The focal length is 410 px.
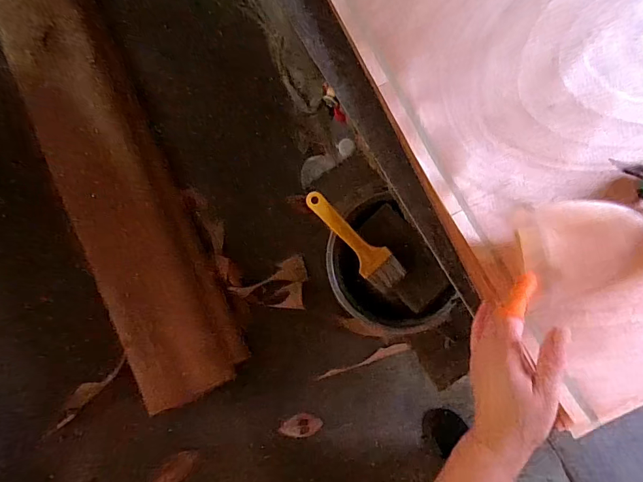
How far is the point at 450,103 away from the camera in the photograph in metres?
0.46

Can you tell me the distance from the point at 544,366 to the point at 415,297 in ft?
0.77

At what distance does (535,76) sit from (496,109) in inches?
2.21

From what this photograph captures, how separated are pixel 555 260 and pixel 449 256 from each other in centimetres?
12.2

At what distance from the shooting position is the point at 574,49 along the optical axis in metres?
0.44

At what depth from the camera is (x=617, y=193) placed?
0.41 m

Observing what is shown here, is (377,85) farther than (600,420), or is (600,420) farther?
(377,85)

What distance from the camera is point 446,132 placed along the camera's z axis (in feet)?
1.49

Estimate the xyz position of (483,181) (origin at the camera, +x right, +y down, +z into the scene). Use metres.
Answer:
(0.181, -0.066, 0.437)

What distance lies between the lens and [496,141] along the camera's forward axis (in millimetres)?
446

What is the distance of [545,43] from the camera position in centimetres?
44.5

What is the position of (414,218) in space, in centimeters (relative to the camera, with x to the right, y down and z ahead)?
(11.4, -2.7, 47.7)

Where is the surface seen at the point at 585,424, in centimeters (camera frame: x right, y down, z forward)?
(25.6, 17.7, 37.5)

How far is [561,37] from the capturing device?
1.453ft

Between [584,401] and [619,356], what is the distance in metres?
0.06

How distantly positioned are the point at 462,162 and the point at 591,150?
136 millimetres

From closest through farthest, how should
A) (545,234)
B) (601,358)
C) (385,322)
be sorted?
(545,234) < (601,358) < (385,322)

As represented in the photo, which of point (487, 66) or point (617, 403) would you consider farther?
point (487, 66)

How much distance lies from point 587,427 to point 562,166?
26.6 centimetres

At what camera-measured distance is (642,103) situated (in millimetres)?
416

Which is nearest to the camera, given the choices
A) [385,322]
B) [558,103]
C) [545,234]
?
[545,234]

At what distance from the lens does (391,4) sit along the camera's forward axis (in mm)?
481

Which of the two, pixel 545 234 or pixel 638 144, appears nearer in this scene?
pixel 545 234
